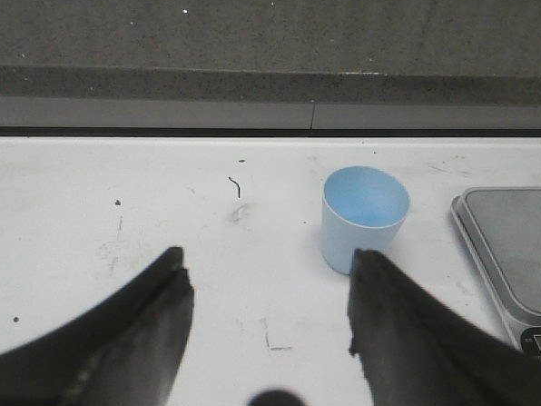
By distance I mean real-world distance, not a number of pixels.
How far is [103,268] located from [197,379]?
0.455 ft

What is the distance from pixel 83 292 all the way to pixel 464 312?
0.335 metres

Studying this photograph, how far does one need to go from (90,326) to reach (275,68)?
45.6 centimetres

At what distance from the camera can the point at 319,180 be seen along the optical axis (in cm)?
51.4

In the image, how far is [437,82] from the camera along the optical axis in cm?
51.3

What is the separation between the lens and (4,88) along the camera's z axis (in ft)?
1.633

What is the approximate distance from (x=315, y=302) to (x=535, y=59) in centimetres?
41.8

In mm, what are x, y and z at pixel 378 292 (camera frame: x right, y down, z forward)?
(24, 20, 101)

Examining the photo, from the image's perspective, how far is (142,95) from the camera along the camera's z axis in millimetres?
511

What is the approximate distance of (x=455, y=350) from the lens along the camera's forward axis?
0.243ft

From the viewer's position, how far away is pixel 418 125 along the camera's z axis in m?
0.578

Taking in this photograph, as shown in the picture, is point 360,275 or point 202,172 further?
point 202,172

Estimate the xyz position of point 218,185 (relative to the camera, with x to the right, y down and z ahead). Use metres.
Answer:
(-0.059, -0.019, 0.500)

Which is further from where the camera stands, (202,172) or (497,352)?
(202,172)

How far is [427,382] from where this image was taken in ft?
0.259

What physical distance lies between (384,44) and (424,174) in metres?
0.172

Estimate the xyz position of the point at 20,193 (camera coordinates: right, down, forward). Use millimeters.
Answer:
(-263, -10, 476)

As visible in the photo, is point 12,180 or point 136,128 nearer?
point 12,180

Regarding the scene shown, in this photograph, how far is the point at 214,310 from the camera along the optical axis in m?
0.393

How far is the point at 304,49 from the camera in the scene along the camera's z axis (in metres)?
0.534

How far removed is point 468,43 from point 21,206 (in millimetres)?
563

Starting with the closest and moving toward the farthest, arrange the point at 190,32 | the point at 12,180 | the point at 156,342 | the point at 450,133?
1. the point at 156,342
2. the point at 12,180
3. the point at 190,32
4. the point at 450,133

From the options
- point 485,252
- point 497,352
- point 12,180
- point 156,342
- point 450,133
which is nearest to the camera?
point 497,352
